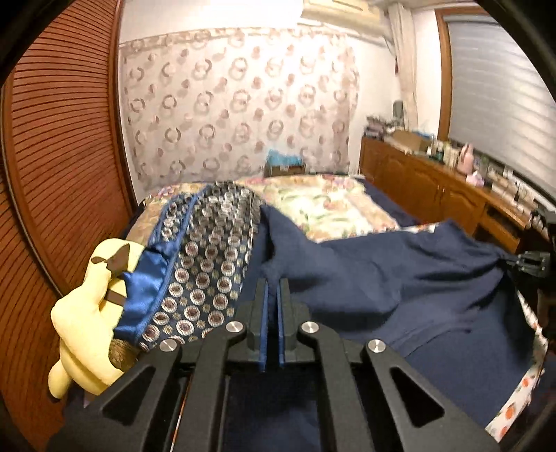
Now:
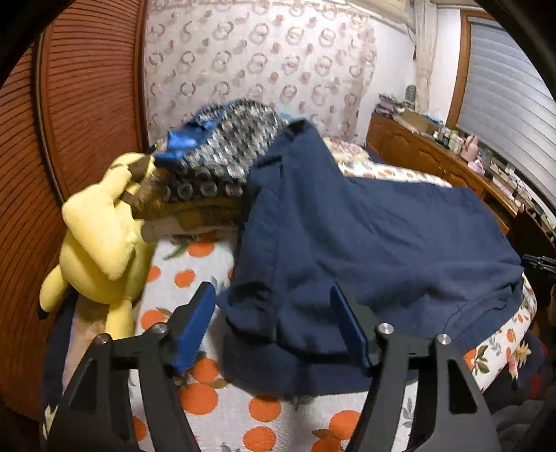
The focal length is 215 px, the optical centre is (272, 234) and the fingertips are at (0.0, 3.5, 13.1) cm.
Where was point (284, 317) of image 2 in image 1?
out of view
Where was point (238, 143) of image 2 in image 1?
[204, 283]
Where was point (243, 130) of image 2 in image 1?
[211, 254]
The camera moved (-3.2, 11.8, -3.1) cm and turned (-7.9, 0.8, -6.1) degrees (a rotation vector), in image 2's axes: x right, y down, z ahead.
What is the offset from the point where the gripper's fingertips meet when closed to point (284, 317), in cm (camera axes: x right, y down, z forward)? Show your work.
In image 1: out of view, so can't triangulate
Depth ≈ 12.8 cm
Right of the camera ≈ 0.8 cm
Down from the camera ≈ 5.2 cm
Offset = (right, down, depth) − fingertips = (0.8, 5.2, 12.8) − (0.0, 3.5, 13.1) = (0.8, 1.7, -0.3) cm
Between the fingers? maybe
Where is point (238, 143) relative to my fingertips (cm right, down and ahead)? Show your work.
In image 1: (204, 283)
Lens distortion: too large to triangulate
Depth ≈ 23.2 cm
Right of the camera ≈ -4.0 cm
Down from the camera ≈ -10.6 cm
Offset = (right, down, depth) − fingertips = (-4.0, -10.6, 23.2) − (0.0, 3.5, 13.1) = (-4.0, -14.1, 10.1) cm
Between the fingers? no
